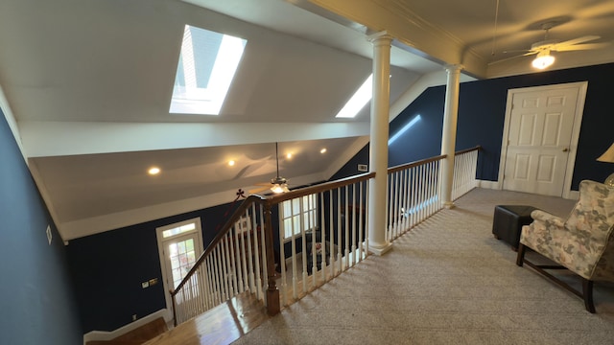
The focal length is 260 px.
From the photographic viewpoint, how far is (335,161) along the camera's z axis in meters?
8.34

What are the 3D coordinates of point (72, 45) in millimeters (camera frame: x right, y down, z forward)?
(-2005, -1087, 2254)

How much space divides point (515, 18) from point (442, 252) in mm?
2718

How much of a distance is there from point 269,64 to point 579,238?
11.5 feet

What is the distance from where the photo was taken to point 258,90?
3.78 m

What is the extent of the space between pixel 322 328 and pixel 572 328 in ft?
5.58

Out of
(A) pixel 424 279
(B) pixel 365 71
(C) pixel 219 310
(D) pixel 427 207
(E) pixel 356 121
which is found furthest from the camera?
(E) pixel 356 121

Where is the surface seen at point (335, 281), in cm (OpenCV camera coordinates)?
(25, 98, 237)

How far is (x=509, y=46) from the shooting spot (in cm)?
399

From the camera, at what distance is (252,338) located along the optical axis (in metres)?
1.74

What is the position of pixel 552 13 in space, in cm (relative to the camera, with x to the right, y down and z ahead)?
(263, -170, 282)

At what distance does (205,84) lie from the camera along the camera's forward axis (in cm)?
357

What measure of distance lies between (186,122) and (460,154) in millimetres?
4565

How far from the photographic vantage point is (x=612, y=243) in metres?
1.85

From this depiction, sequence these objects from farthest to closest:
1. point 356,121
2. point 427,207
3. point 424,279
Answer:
1. point 356,121
2. point 427,207
3. point 424,279

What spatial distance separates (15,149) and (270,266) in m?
2.76

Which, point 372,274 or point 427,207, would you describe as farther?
point 427,207

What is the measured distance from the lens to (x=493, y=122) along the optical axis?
5215 mm

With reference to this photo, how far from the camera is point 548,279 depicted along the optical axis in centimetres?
234

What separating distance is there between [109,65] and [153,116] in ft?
2.93

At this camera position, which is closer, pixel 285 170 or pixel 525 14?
pixel 525 14

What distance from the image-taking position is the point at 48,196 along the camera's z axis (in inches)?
158

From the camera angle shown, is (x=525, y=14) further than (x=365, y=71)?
No
